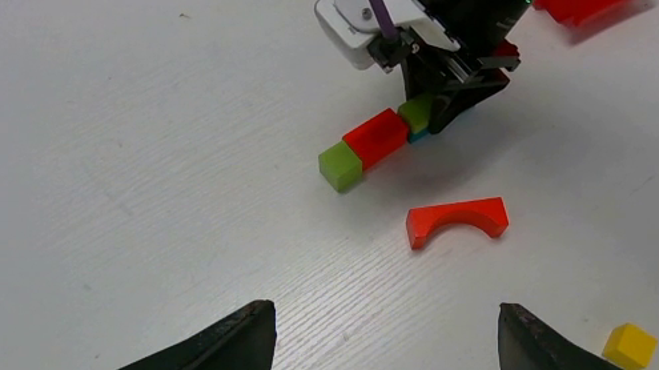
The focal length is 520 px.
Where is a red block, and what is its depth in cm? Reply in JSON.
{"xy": [381, 136], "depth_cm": 42.0}
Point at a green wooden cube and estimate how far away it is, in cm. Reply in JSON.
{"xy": [340, 164], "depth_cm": 40.6}
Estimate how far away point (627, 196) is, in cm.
45.5
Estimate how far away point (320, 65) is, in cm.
46.7
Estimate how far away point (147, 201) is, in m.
0.404
